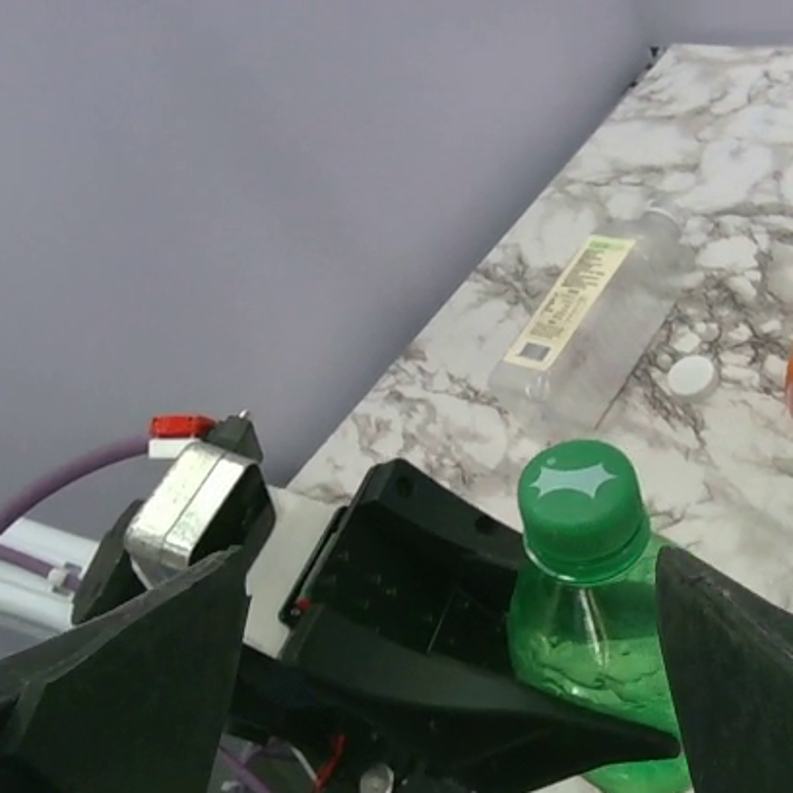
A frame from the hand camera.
more distant of the green bottle / the white cap seen at column 693, row 377:
the white cap
the green cap seen at column 580, row 503 - width:
3 centimetres
